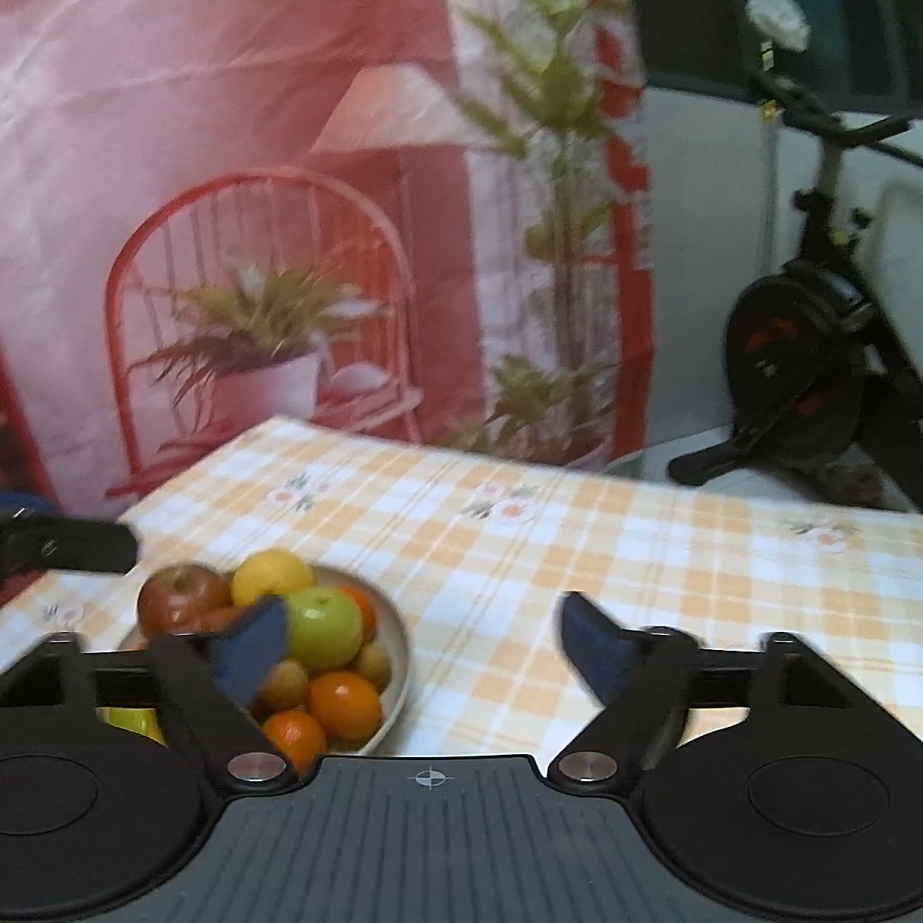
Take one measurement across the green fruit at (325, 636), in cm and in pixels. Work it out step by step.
Real span ≈ 4.6 cm
Opposite edges: (321, 586), (329, 670)
Span in pixels = sqrt((329 - 321)^2 + (670 - 586)^2) = 84 px
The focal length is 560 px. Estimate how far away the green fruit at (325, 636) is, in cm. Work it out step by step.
Depth = focal length * real span / span in pixels = 560 * 4.6 / 84 = 30.7 cm
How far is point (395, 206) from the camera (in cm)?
70.0
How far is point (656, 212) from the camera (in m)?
1.283
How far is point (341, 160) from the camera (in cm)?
63.9
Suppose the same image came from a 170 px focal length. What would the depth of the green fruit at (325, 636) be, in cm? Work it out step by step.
Depth = focal length * real span / span in pixels = 170 * 4.6 / 84 = 9.3 cm
